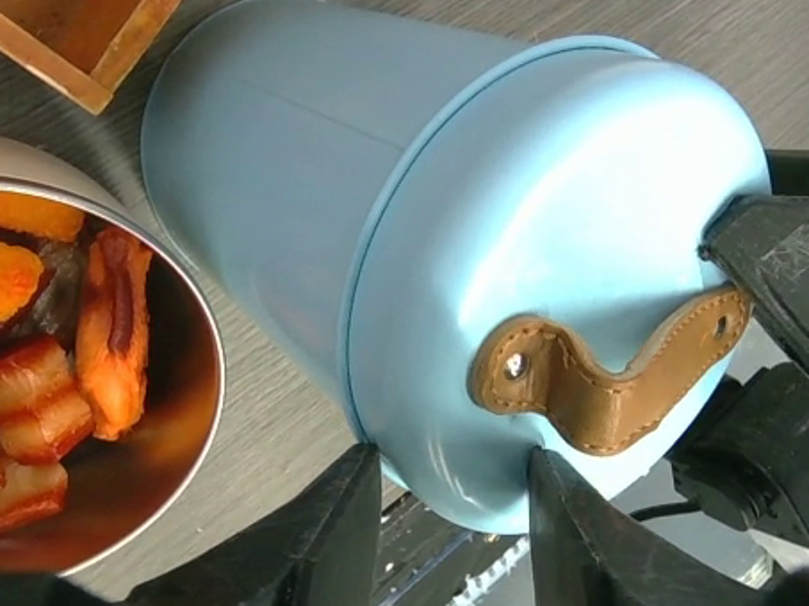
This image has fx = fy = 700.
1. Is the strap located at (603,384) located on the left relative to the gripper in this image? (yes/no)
No
